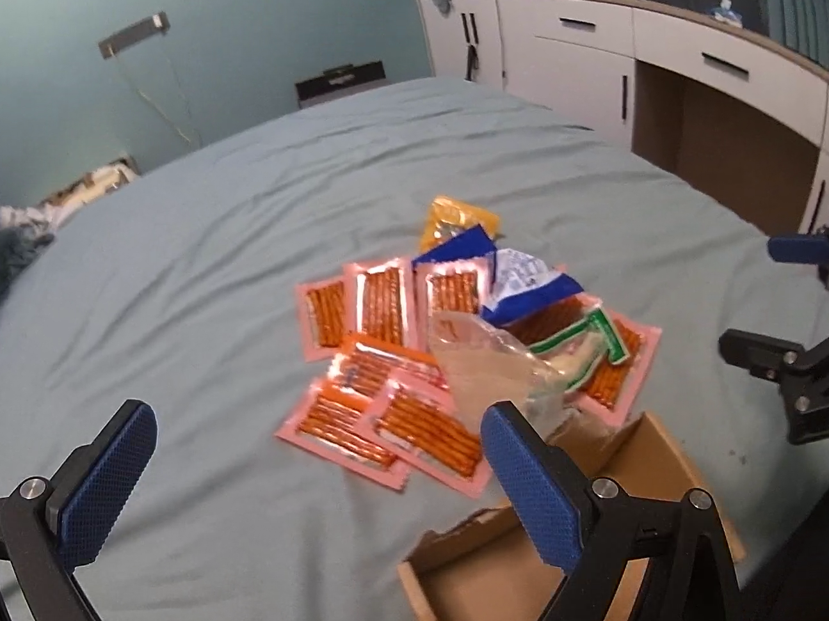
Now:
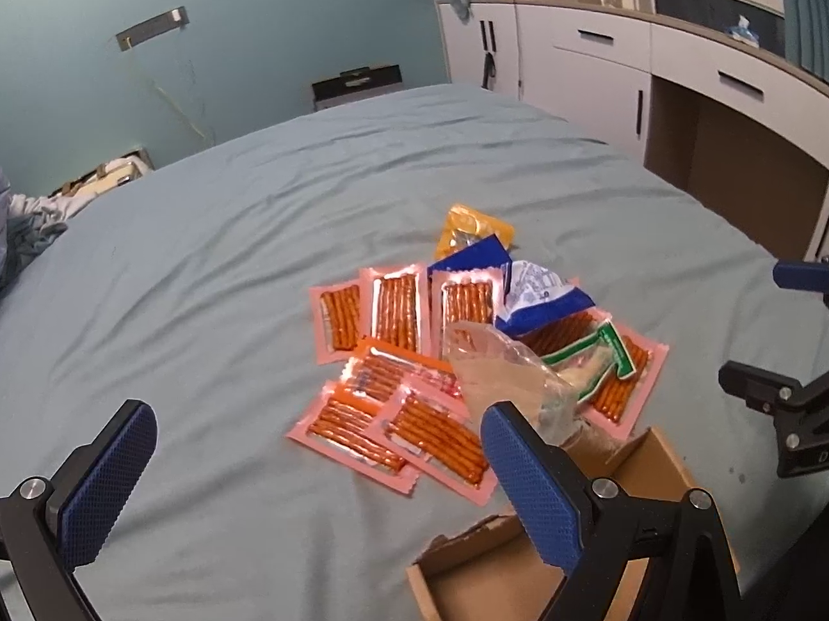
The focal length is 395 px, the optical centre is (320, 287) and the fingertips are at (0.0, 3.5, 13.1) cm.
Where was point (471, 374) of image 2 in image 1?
[455, 365]
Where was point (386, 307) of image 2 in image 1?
[372, 302]
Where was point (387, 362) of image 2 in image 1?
[374, 358]
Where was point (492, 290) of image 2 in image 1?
[478, 280]
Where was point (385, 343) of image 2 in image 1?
[371, 338]
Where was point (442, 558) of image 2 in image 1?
[433, 554]
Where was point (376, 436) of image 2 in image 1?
[365, 432]
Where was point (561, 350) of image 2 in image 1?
[550, 338]
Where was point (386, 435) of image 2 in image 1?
[375, 431]
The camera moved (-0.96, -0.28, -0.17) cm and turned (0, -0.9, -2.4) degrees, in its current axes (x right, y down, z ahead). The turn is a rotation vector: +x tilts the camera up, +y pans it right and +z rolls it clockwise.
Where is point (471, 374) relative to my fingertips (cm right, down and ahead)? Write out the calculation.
In image 1: (455, 365)
Lens distortion: too large to triangulate
Estimated depth ≈ 21.0 cm
Right of the camera ≈ 8.6 cm
Down from the camera ≈ 5.0 cm
Offset = (right, down, depth) − fingertips = (8.6, 5.0, 21.0) − (0.0, 3.5, 13.1) = (8.6, 1.5, 7.9) cm
Between the fingers? no
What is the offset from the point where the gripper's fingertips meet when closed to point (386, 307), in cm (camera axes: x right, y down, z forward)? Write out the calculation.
In image 1: (372, 302)
Lens distortion: small
Corrected for the turn = (372, 302) rotated by (0, 0.9, 2.4) degrees = (378, 304)
Disparity in x = 378 − 386 = -8 px, too small to triangulate
Estimated depth ≈ 36.9 cm
Right of the camera = (x − centre x) × depth / focal length = (386 − 320) × 36.9 / 395 = 6.2 cm
Down from the camera = (y − centre y) × depth / focal length = (307 − 287) × 36.9 / 395 = 1.9 cm
Offset = (right, down, depth) − fingertips = (6.2, 1.9, 36.9) − (0.0, 3.5, 13.1) = (6.2, -1.6, 23.8) cm
Between the fingers? no
